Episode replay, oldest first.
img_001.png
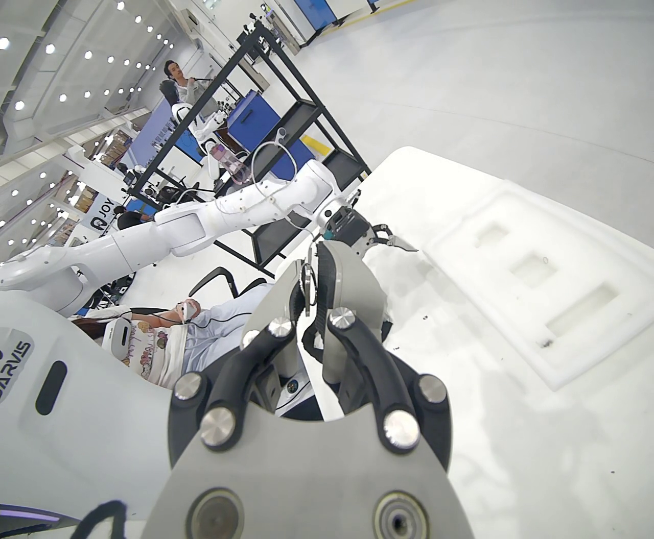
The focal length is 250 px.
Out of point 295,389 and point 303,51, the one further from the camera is point 303,51.
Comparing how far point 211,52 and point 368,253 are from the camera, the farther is point 211,52.
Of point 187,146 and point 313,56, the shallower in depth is point 187,146.
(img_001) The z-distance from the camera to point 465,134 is 150 cm.
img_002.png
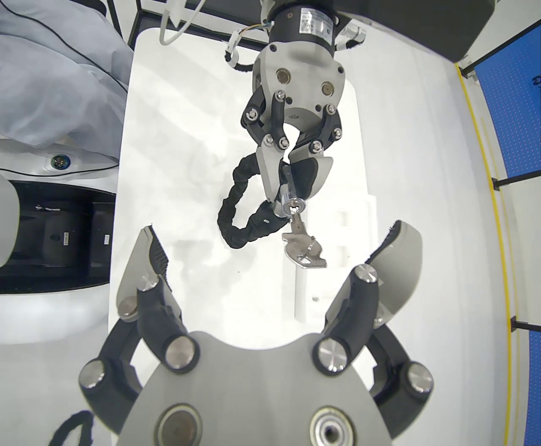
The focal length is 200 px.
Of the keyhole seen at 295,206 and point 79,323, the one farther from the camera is point 79,323.
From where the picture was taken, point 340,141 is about 56 cm away.
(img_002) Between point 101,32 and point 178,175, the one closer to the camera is point 178,175.
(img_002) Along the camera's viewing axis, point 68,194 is 59 cm out.
